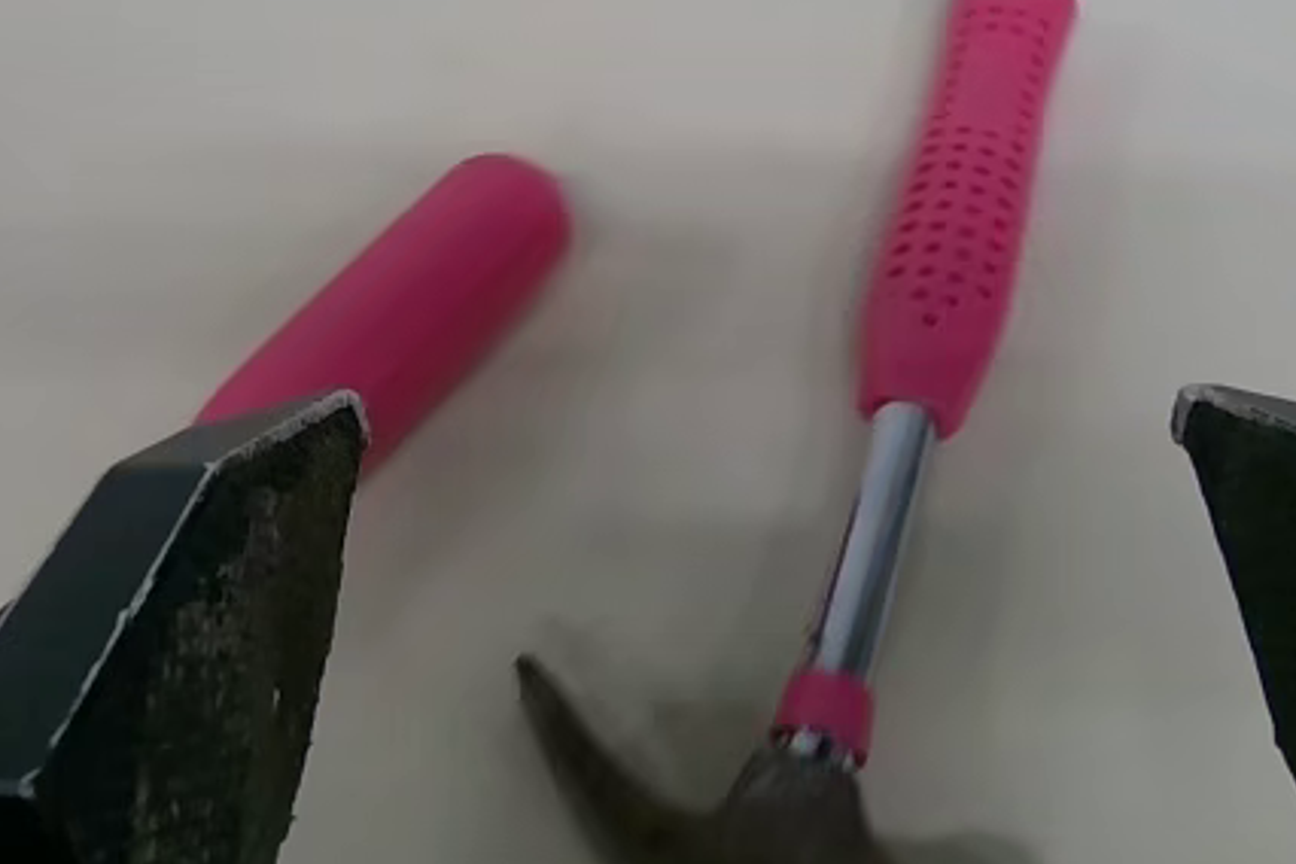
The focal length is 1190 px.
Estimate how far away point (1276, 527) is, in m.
0.085
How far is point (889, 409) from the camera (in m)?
0.166
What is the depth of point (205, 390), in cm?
16.6
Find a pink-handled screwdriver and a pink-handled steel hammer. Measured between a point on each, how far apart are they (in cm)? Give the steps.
Pink-handled screwdriver: at (400, 314), depth ≈ 16.2 cm
Pink-handled steel hammer: at (926, 284), depth ≈ 17.5 cm
Difference across the image ≈ 7.5 cm
Depth difference = 17.5 - 16.2 = 1.3 cm
Straight-line distance = sqrt(difference across the image^2 + depth difference^2) = sqrt(7.5^2 + 1.3^2) = 7.6 cm
